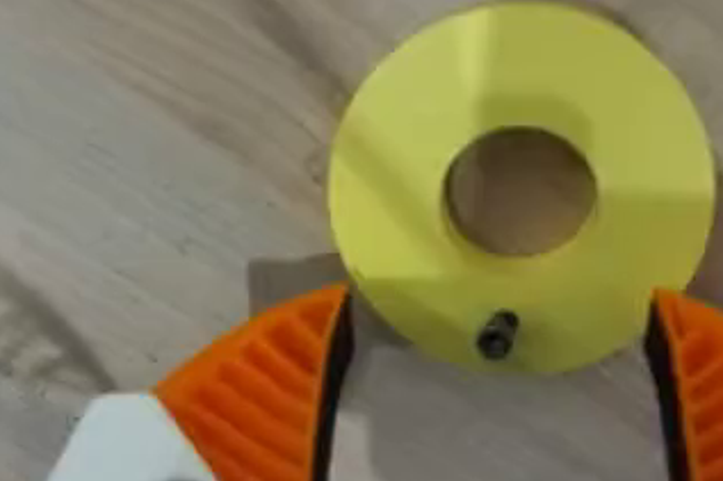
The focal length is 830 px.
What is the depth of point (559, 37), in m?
0.178
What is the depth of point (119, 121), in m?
0.205
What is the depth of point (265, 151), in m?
0.207
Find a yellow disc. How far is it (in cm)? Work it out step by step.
Pixel: (521, 62)
Opposite edges: (389, 320), (653, 56)
Span in the image = √((653 - 389)² + (320 - 56)²) = 373 px
Actual span ≈ 8.7 cm
Depth = focal length × actual span / span in the image = 830 × 8.7 / 373 = 19.4 cm
